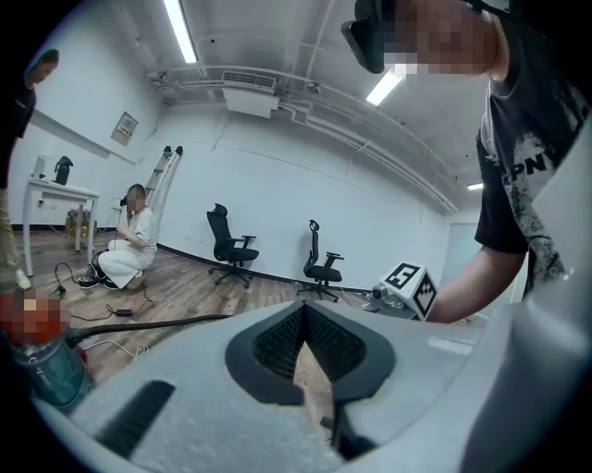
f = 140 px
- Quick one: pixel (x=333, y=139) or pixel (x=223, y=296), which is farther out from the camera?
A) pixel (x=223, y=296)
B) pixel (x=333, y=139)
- B
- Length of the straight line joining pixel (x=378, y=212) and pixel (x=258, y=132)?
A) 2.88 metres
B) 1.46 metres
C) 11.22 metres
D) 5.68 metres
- A
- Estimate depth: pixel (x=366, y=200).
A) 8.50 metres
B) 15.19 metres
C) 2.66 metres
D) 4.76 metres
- C
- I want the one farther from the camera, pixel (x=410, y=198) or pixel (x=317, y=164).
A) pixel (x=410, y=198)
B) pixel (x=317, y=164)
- A
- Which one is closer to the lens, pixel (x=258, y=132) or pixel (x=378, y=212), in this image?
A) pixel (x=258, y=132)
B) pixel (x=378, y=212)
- A
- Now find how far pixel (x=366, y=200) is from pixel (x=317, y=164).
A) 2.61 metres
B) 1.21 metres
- B
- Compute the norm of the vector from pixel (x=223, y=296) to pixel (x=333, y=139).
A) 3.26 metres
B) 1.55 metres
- A
